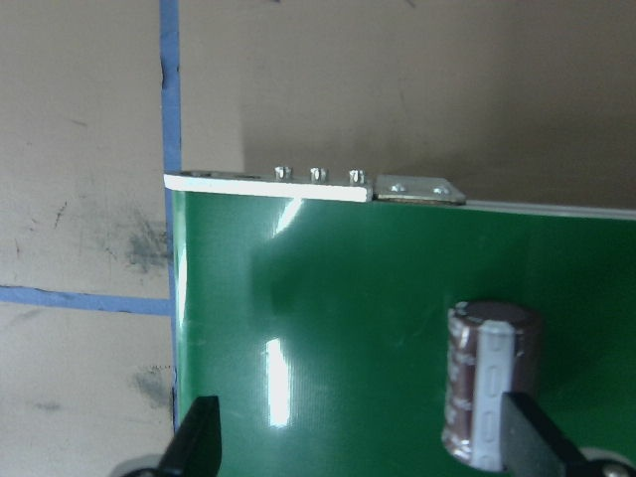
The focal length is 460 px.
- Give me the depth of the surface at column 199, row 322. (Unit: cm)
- 19.0 centimetres
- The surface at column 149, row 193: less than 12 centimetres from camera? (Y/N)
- N
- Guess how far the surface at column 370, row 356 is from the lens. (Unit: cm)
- 18.4 centimetres
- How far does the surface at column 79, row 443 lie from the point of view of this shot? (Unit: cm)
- 29.8 centimetres
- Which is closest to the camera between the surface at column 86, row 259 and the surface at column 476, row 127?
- the surface at column 476, row 127
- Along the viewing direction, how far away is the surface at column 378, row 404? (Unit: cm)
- 18.8 centimetres
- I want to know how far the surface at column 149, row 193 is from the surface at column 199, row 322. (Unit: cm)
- 9.8 centimetres
